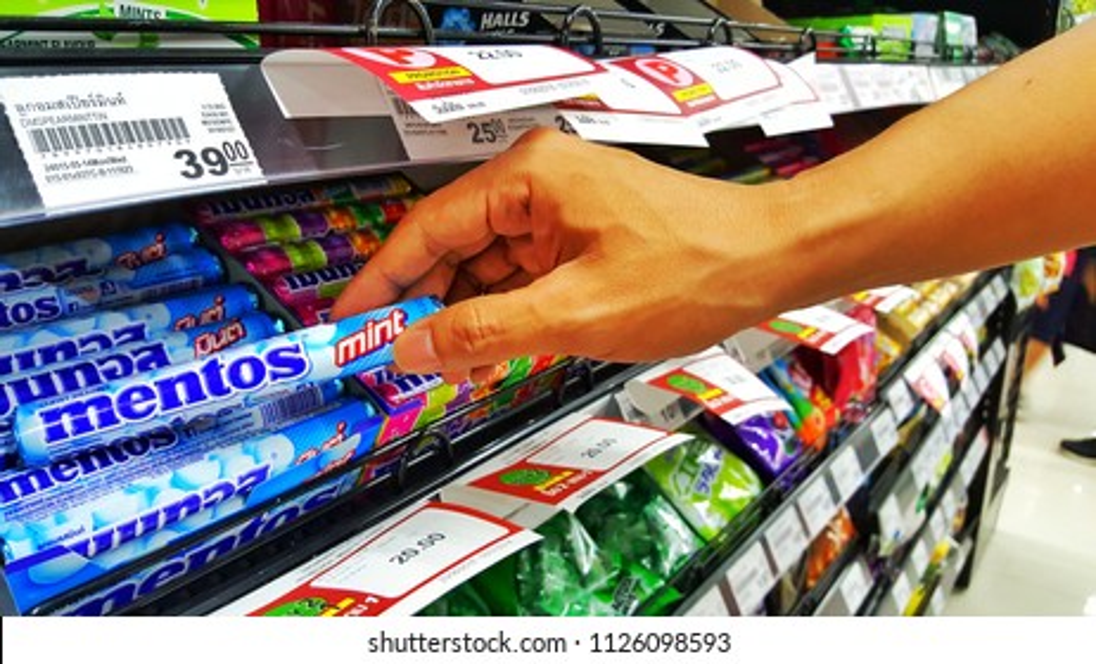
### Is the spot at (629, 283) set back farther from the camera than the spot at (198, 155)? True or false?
true

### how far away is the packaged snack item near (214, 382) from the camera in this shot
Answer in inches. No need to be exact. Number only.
16

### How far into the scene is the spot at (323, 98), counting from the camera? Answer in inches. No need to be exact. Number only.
15

